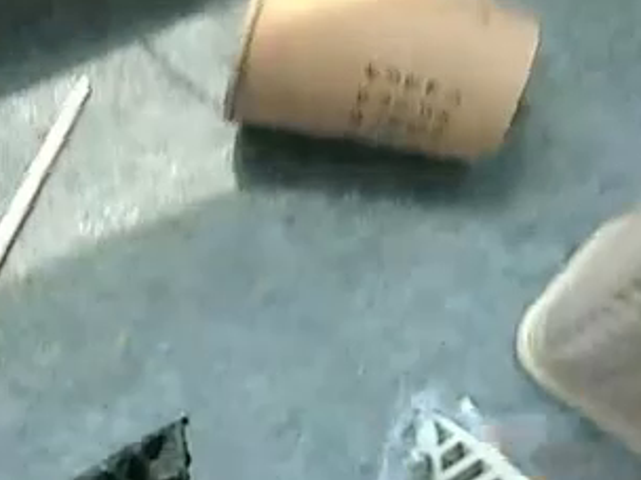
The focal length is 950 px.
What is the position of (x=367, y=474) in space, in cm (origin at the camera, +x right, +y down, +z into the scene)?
(1.6, 7.7, 31.0)

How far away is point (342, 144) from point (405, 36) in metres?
0.059

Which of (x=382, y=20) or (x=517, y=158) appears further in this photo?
(x=517, y=158)

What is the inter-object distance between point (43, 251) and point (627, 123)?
0.704 feet

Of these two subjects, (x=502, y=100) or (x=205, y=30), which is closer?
(x=502, y=100)

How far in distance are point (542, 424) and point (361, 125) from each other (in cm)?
11.4

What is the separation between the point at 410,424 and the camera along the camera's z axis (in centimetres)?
31.5

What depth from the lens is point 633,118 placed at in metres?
0.355

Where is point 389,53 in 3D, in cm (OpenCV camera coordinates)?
(2.1, -5.7, 29.7)

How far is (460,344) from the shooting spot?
0.324 metres

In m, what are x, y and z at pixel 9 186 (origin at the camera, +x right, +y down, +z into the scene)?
(-0.116, -0.020, 0.349)

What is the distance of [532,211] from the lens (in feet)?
1.118

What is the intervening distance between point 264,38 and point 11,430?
0.515 ft

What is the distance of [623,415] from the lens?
0.297 m

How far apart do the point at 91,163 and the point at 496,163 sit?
0.484 feet

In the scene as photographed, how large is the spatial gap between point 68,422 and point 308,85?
0.458 ft

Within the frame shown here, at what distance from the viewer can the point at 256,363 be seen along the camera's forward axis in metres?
0.323

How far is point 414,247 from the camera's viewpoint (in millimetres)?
337

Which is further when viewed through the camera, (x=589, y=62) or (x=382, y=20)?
(x=589, y=62)

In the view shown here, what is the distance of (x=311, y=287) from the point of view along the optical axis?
1.091 feet

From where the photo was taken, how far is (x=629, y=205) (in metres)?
0.342
